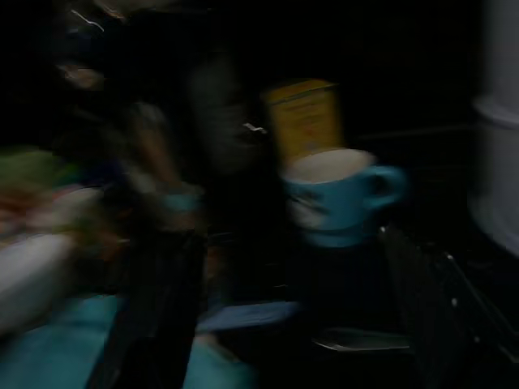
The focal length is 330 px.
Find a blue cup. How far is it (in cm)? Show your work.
Location: (334, 202)
Endpoints: (291, 208), (406, 184)
Size in pixels = √((406 - 291)² + (208 - 184)²) = 117 px
True size ≈ 11.8 cm
Depth = focal length × true size / size in pixels = 330 × 11.8 / 117 = 33.3 cm
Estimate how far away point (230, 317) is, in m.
0.280
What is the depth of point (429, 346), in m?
0.075
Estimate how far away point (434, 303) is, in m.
0.074
